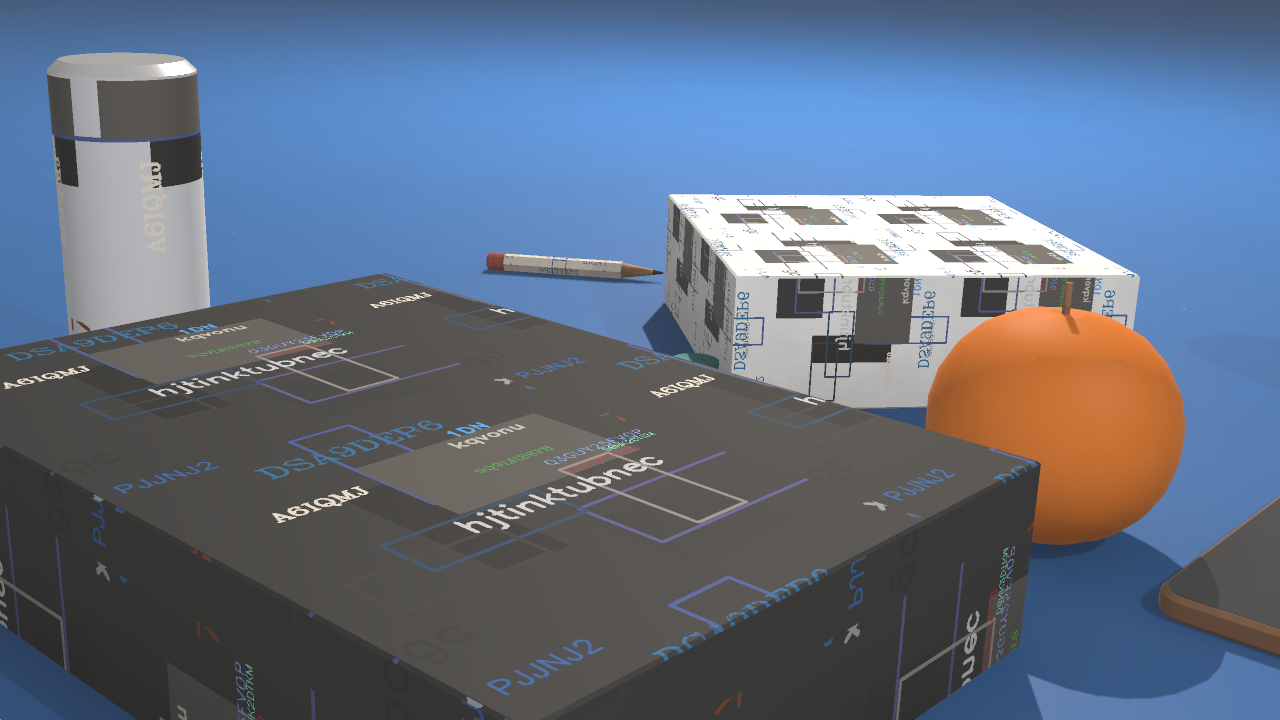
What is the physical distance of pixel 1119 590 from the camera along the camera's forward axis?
0.452 m

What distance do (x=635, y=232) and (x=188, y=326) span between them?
457mm

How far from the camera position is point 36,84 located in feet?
4.930

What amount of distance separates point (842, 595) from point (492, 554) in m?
0.079

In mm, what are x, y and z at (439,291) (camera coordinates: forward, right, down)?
(547, -74, -25)

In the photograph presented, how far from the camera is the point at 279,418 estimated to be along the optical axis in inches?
16.15

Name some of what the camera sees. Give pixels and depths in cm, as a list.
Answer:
- box (865, 285): 59.2 cm

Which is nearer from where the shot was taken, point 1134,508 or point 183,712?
point 183,712

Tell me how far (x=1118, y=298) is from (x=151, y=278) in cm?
38.3

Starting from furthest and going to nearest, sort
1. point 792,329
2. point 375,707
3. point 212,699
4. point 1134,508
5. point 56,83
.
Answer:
point 792,329
point 56,83
point 1134,508
point 212,699
point 375,707

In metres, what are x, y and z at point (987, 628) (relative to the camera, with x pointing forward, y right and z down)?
(0.395, 0.093, 0.072)

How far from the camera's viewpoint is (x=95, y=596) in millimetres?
364

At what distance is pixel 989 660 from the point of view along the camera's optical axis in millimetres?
401

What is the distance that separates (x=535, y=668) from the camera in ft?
0.923

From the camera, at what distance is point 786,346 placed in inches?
23.43

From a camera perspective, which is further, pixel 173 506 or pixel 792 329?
pixel 792 329

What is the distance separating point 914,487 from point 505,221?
596mm

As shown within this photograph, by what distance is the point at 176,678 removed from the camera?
13.56 inches
